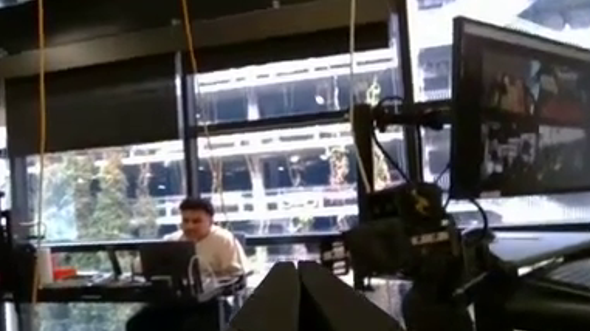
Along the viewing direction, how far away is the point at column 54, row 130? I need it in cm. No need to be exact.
approximately 335 centimetres

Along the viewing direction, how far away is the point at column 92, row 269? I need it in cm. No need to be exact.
approximately 239 centimetres

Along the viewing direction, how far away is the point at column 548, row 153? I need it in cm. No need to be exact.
approximately 111 centimetres

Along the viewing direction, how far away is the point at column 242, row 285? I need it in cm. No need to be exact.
approximately 242 centimetres

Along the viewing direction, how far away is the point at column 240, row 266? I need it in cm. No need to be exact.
approximately 242 centimetres

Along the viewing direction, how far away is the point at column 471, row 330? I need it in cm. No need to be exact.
approximately 73 centimetres

